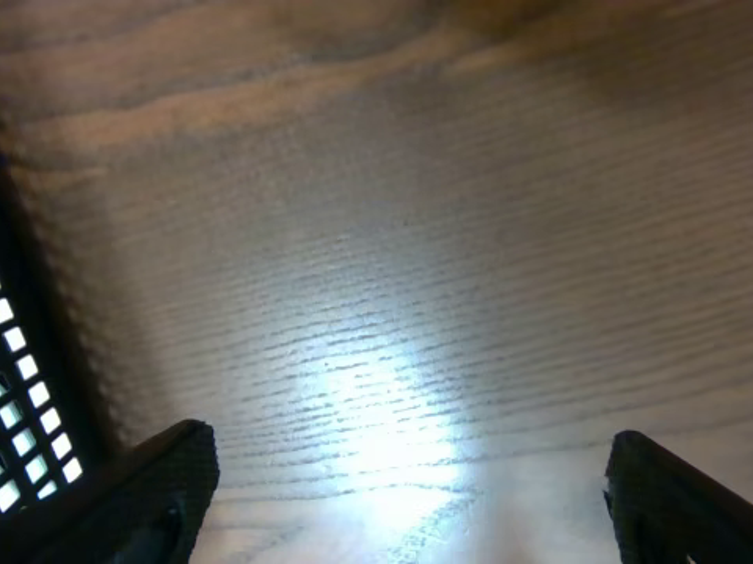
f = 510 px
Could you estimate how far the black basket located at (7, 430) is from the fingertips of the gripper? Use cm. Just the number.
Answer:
17.4
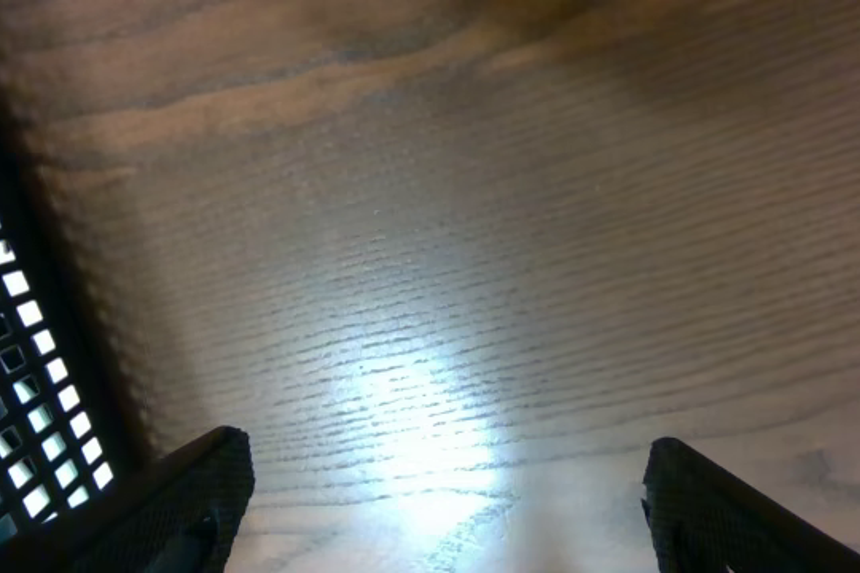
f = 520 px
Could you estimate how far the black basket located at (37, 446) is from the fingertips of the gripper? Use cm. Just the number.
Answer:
17.4
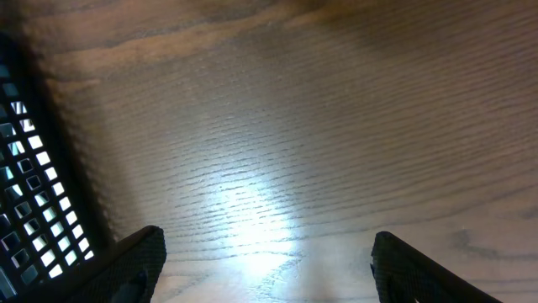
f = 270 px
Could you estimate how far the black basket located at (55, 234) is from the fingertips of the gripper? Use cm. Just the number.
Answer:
17.4
